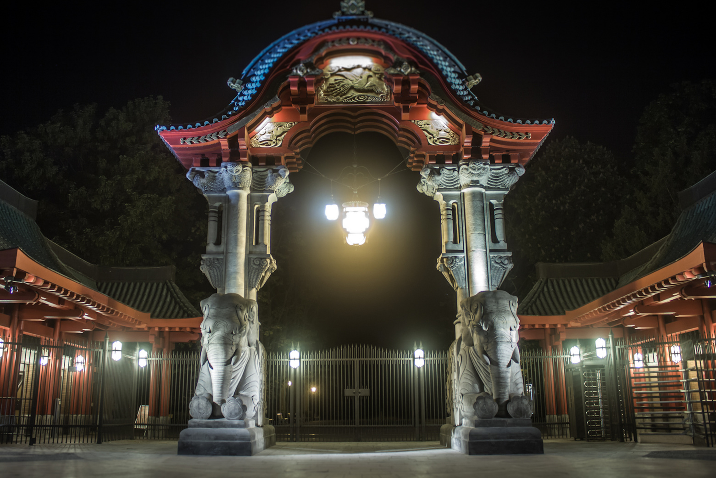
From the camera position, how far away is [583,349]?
57.1ft

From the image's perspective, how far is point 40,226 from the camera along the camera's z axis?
23.1 metres

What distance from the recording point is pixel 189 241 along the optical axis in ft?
84.1

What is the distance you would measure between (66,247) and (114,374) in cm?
1055

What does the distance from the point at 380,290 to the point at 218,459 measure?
80.2 feet

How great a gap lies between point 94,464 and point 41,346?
4678mm

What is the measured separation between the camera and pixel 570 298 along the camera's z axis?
18361 mm

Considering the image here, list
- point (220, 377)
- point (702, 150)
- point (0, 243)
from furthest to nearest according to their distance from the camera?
point (702, 150) → point (0, 243) → point (220, 377)

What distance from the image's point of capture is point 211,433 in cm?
965

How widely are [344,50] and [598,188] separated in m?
19.7

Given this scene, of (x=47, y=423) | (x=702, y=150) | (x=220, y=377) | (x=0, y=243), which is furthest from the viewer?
(x=702, y=150)

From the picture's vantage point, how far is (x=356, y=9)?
11520 millimetres

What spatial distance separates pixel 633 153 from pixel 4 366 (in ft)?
82.8

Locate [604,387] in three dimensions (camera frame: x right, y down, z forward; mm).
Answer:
(5575, 3347, 13715)

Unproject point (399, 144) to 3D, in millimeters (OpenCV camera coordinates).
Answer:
(882, -2010, 12949)

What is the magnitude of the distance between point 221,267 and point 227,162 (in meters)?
2.06

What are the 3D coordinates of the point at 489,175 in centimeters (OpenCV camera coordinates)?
(252, -122, 1164)

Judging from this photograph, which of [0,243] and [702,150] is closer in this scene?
[0,243]

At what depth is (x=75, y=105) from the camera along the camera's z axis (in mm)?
25150

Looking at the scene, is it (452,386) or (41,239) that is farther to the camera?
(41,239)

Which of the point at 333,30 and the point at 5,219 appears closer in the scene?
the point at 333,30

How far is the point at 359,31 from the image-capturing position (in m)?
11.0

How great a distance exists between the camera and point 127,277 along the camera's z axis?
20.0 m
